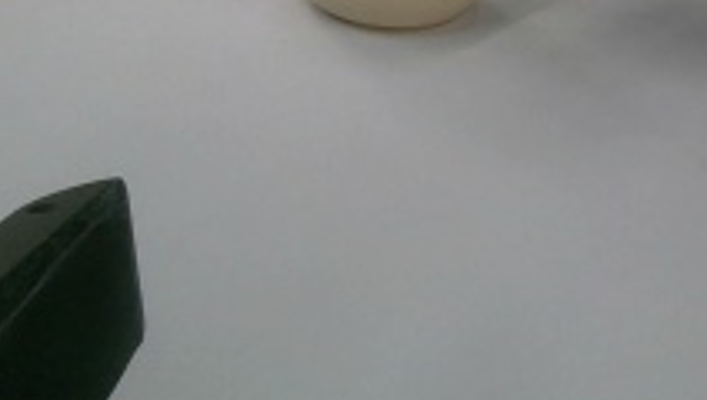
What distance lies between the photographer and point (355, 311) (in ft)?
0.746

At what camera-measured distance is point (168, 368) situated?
210 millimetres

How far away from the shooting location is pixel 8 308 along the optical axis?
0.225 ft

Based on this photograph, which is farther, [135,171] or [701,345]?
[135,171]

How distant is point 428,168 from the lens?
0.285 meters

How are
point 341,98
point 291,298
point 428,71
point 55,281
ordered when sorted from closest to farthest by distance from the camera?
point 55,281
point 291,298
point 341,98
point 428,71

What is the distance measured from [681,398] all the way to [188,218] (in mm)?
170

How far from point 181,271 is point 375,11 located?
7.43 inches

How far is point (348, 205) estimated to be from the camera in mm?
267

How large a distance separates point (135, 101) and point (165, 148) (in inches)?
1.60

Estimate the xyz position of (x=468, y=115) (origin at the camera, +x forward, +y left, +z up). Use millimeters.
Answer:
(317, -51, 38)

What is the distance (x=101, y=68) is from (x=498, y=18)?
210 mm

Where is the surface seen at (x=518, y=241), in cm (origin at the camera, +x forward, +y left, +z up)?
(25.4, -5.9, -1.5)

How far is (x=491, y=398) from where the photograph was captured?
0.204 meters

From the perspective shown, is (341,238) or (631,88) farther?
(631,88)

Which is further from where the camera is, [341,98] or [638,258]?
[341,98]

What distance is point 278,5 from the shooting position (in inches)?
15.82

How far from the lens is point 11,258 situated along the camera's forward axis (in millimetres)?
73

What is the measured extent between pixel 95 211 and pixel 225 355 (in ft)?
0.457

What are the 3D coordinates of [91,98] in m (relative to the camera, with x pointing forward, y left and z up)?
(0.320, 0.113, 0.045)

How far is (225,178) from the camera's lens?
279 mm

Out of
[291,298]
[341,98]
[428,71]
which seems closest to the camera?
[291,298]

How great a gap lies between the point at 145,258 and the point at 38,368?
0.176m
